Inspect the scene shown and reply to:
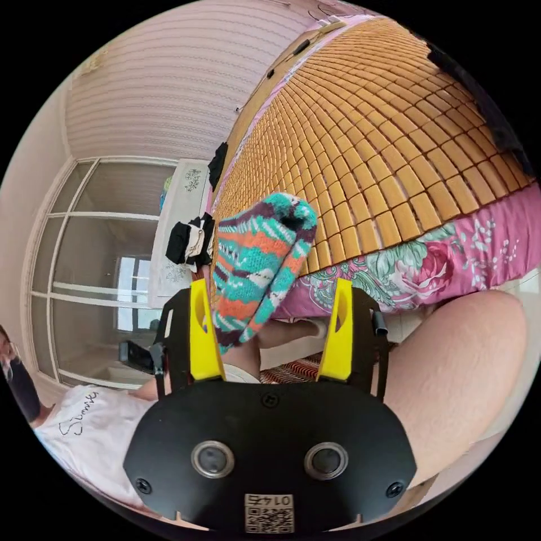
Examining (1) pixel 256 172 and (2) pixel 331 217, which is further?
(1) pixel 256 172

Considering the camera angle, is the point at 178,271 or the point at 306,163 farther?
the point at 178,271

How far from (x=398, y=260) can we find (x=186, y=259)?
45.59 inches

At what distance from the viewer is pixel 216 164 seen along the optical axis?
4.766ft

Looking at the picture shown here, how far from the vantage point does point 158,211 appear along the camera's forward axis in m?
1.633

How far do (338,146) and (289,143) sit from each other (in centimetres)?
20.0

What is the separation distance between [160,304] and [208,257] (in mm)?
815

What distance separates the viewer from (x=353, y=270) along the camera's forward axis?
0.636 feet

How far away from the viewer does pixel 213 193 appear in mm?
1596

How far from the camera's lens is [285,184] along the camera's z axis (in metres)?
0.342

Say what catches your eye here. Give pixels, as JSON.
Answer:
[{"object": "flowered bed cover", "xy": [428, 265]}, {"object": "glazed door", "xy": [90, 270]}]

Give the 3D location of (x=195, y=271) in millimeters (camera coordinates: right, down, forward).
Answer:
(-556, -32, 1085)

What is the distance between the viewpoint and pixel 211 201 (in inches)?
65.07

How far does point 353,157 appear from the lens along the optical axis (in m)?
0.185

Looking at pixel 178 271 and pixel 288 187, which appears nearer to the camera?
pixel 288 187

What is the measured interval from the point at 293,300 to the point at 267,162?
456mm

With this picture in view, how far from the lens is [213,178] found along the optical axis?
1.506 m

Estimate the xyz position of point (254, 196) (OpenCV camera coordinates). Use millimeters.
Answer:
(-59, -277, 516)
